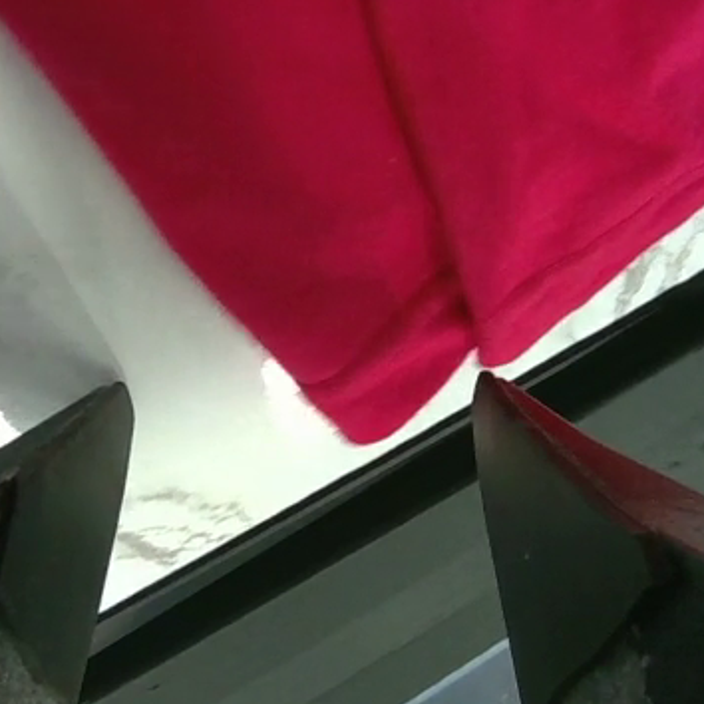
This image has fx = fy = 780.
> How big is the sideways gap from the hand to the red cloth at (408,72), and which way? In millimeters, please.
20 millimetres right to line up with the red cloth.
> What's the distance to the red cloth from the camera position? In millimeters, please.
136 millimetres from the camera.
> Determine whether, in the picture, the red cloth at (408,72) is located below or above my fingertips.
The red cloth at (408,72) appears above the fingertips in the picture.
